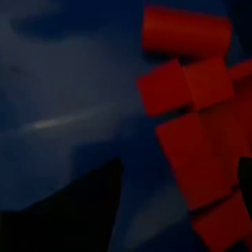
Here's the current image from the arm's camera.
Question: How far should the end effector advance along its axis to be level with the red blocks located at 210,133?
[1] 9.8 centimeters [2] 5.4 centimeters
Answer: 2

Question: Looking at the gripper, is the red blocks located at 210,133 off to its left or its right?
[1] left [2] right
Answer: 2

